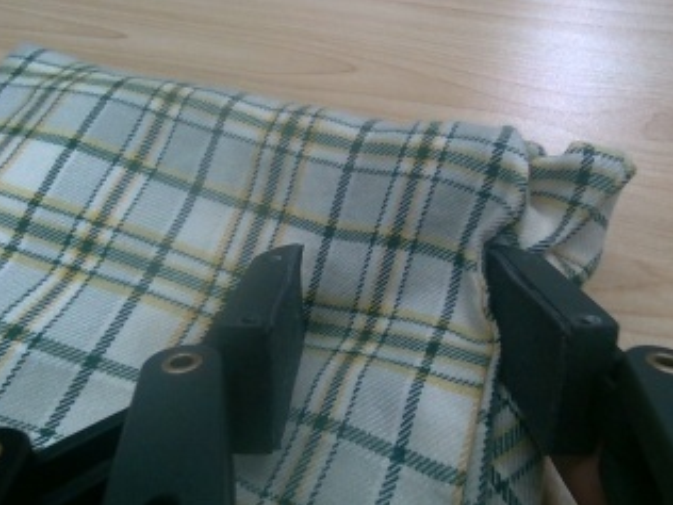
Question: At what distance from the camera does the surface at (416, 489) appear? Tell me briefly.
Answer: 75 millimetres or so.

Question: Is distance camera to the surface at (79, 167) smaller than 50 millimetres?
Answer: no

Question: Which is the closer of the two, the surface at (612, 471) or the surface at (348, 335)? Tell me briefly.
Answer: The surface at (612, 471), it seems.

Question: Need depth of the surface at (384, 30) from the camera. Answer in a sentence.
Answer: Its depth is about 183 millimetres.

